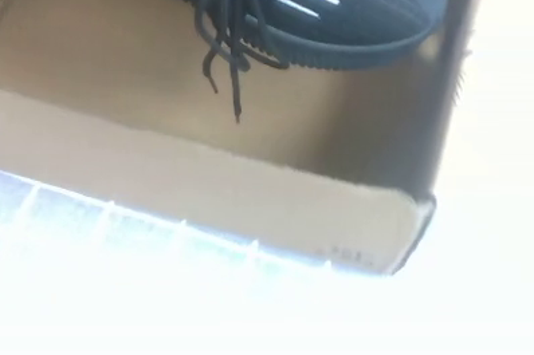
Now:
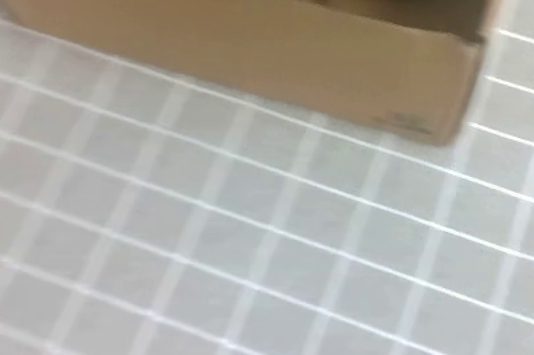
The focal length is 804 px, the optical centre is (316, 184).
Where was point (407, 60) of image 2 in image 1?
[352, 211]
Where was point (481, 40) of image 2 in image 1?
[430, 198]
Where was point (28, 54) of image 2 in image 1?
out of view
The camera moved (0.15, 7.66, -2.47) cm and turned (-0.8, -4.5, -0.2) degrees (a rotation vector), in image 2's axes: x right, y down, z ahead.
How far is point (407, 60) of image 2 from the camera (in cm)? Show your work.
Same point in image 1: (352, 211)
Lens distortion: small
Corrected for the turn = (352, 211) rotated by (0.8, 4.5, 0.2) degrees = (416, 200)
Shift in y = 200 - 60 = 140 px
Pixels from centre = 200 - 184 = 16 px
Depth = (focal length × move down - pixels from centre × move ahead) / shift = (804 × 7.66 - 16 × (-2.47)) / 140 = (6158.64 - (-39.52)) / 140 = 6198.16 / 140 = 44.3 cm
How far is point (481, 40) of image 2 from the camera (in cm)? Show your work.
Same point in image 1: (430, 198)
Lens distortion: small
Corrected for the turn = (430, 198) rotated by (0.8, 4.5, 0.2) degrees = (495, 187)
Shift in y = 187 - 40 = 147 px
Pixels from centre = 187 - 184 = 3 px
Depth = (focal length × move down - pixels from centre × move ahead) / shift = (804 × 7.66 - 3 × (-2.47)) / 147 = (6158.64 - (-7.41)) / 147 = 6166.05 / 147 = 41.9 cm
